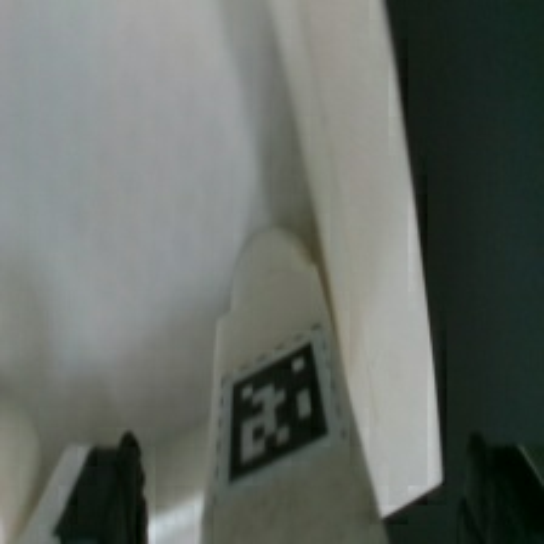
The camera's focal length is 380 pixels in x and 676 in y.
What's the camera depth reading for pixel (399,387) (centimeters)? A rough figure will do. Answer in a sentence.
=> Measured from the camera, pixel (399,387) is 12 cm away.
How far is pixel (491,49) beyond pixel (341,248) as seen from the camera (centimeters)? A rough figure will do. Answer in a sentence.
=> The camera's distance to pixel (491,49) is greater than its distance to pixel (341,248) by 2 cm.
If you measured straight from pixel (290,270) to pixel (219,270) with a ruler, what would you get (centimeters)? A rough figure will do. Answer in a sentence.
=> Measured point to point, pixel (290,270) and pixel (219,270) are 3 cm apart.
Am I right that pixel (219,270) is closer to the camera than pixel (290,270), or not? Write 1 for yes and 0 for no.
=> 0
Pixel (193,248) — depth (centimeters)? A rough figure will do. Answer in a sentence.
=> In camera coordinates, pixel (193,248) has a depth of 14 cm.
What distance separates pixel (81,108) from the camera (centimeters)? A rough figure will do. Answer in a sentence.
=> Pixel (81,108) lies at roughly 12 cm from the camera.
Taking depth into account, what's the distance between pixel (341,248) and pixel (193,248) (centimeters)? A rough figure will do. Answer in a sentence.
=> The actual distance between pixel (341,248) and pixel (193,248) is close to 5 cm.
